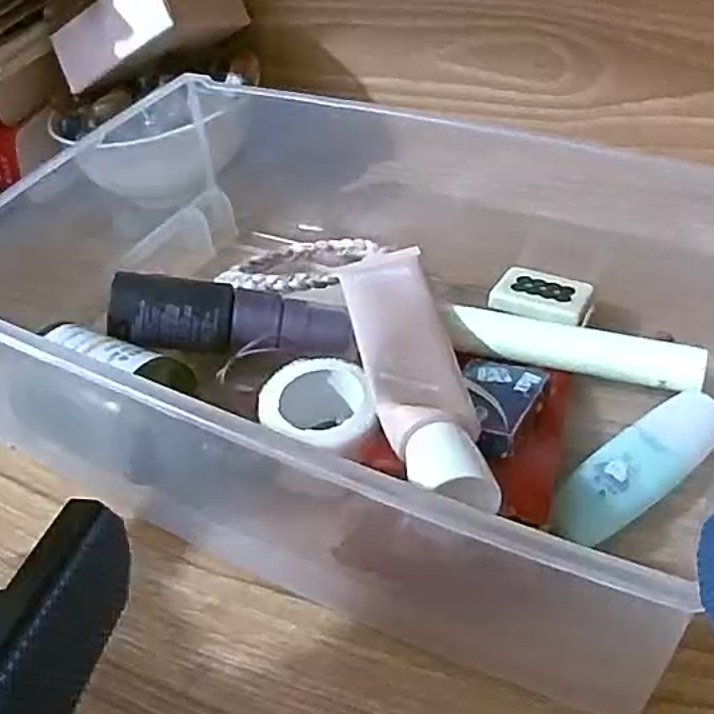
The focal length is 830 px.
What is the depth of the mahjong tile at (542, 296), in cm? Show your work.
Real size ~ 3.7 cm
Edge pixels: (494, 285), (592, 308)
Size in the image = sqrt((592 - 494)**2 + (308 - 285)**2) = 101 px
Depth = focal length * real size / size in the image = 830 * 3.7 / 101 = 30.4 cm
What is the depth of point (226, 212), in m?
0.373
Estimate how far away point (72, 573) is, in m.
0.094
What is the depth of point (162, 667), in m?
0.210
